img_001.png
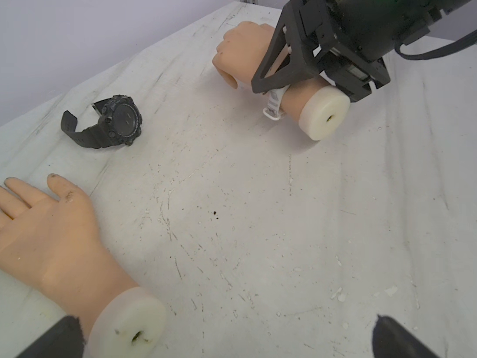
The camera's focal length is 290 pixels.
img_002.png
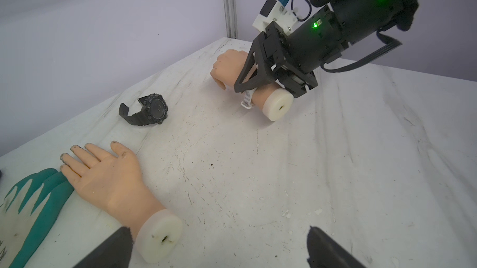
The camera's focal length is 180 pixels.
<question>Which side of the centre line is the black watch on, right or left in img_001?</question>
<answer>left</answer>
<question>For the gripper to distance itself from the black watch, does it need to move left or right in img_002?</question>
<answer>right</answer>
